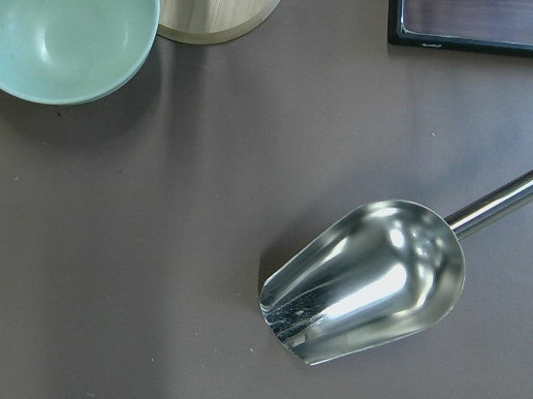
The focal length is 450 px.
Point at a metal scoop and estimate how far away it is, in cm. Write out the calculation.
Position in the image: (380, 277)
Endpoints: (388, 200), (429, 325)
Size in pixels = sqrt((429 - 388)**2 + (325 - 200)**2) = 132 px
True size ~ 10.2 cm
Distance = focal length * true size / size in pixels = 450 * 10.2 / 132 = 34.8 cm
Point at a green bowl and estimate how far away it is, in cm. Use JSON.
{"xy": [57, 11], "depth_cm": 39.5}
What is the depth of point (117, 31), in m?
0.395
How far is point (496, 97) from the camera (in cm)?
40.7
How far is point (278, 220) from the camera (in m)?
0.386
